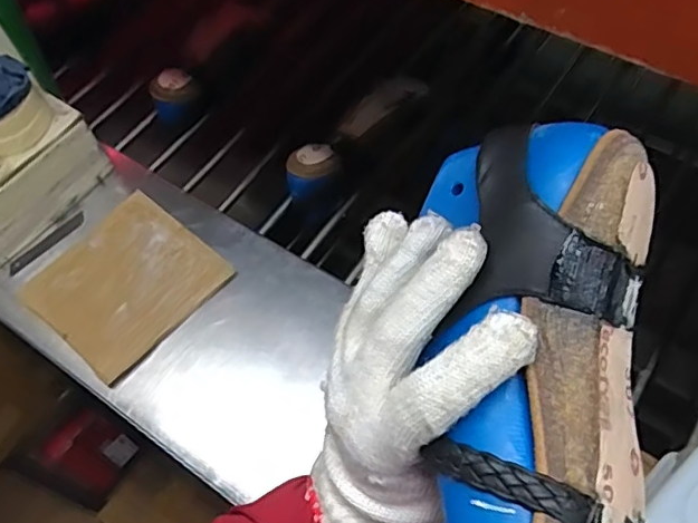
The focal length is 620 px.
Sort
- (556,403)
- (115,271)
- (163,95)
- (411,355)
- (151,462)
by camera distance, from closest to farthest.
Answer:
1. (556,403)
2. (411,355)
3. (115,271)
4. (163,95)
5. (151,462)

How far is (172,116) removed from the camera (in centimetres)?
88.6

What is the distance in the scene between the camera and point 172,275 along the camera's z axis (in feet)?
2.271

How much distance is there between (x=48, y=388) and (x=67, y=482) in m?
0.320

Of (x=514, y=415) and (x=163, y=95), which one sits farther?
(x=163, y=95)

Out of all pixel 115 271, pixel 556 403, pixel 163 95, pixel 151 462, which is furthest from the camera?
pixel 151 462

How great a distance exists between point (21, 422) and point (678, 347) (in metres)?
1.016

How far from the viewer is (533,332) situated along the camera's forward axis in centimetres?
21.9

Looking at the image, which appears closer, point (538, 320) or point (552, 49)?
point (538, 320)

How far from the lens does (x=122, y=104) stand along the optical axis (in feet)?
3.071

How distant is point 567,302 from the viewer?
22.9 centimetres

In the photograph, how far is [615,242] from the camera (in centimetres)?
23.3

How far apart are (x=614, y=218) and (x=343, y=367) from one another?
125 mm

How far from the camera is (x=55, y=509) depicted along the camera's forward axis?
1.254 meters

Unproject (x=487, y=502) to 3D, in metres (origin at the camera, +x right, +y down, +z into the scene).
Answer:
(0.047, 0.082, 0.210)

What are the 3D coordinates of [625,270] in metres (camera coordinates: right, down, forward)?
(0.107, 0.003, 0.238)

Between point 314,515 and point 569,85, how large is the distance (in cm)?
78.2

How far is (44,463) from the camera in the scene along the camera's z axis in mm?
1167

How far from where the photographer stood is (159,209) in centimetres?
73.1

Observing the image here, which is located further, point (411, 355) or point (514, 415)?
point (411, 355)

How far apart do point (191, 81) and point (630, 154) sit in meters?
0.740

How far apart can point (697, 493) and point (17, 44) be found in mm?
824

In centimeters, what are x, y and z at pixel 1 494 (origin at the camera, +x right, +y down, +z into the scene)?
(-63.3, 42.6, 114.9)
